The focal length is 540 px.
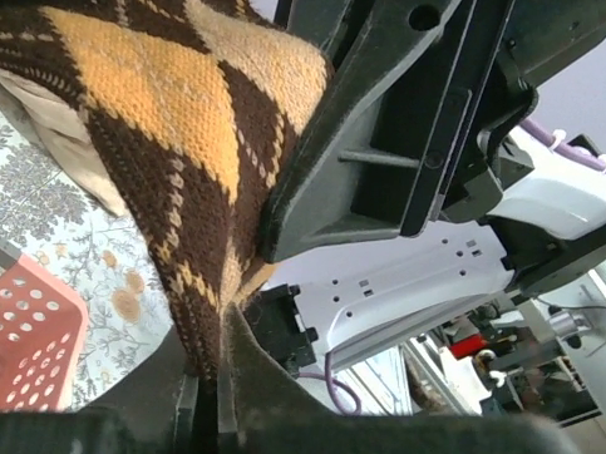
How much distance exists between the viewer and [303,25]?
156 mm

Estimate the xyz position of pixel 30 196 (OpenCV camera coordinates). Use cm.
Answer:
(-27.2, -3.1, 50.6)

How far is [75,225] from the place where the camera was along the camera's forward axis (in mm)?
545

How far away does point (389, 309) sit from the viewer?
0.514m

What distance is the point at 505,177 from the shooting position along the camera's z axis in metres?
0.332

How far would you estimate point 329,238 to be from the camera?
144mm

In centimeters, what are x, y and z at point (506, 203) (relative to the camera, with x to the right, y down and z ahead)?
(14.3, -1.6, 41.0)

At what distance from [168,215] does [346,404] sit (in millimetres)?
856

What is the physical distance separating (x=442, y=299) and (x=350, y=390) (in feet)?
1.491

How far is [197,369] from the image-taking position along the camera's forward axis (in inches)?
3.55

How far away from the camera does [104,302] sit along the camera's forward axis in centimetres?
52.1

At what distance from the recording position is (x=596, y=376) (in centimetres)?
103.8

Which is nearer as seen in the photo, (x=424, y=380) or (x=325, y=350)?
(x=325, y=350)

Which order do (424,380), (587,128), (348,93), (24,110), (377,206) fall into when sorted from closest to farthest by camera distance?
(348,93), (377,206), (24,110), (587,128), (424,380)

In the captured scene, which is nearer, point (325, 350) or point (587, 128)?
point (325, 350)

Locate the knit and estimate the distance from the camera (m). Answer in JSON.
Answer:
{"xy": [163, 98], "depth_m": 0.091}

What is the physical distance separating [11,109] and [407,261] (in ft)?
1.454

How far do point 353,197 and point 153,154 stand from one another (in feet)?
0.305
